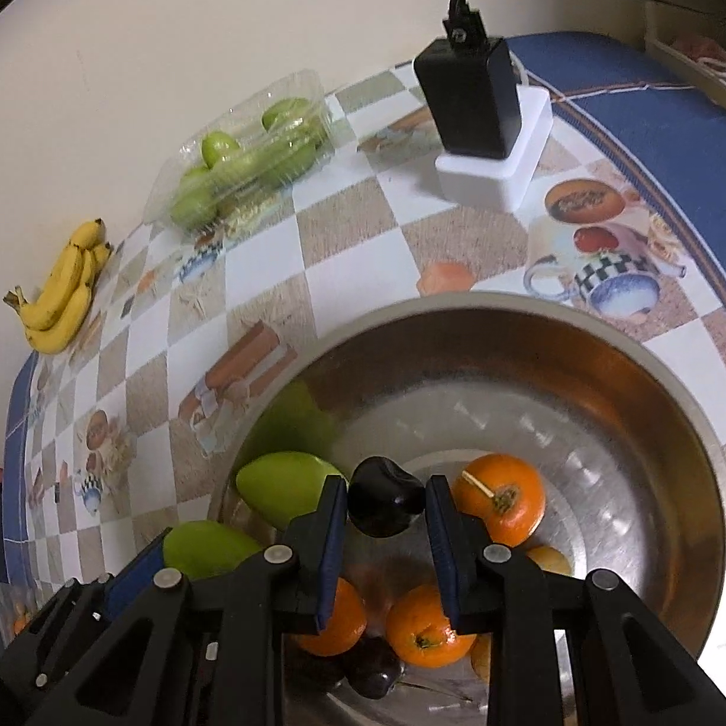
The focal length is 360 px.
The estimated width of the dark plum at <387, 505> is 26 mm.
The dark plum at <387, 505> lies at roughly 117 mm from the camera.
